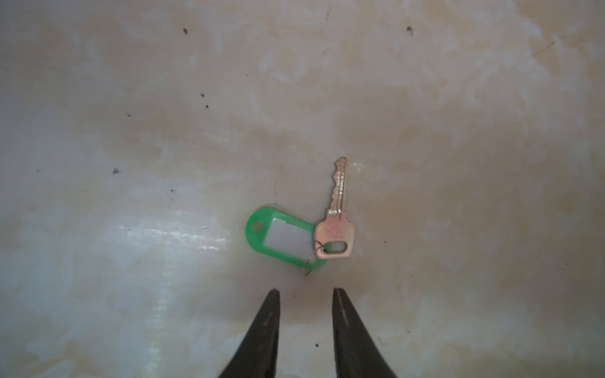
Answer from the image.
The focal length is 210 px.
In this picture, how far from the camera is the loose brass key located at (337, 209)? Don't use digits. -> Twelve centimetres.
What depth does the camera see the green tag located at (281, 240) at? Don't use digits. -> Twelve centimetres.
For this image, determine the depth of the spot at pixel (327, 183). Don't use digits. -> Twelve centimetres.
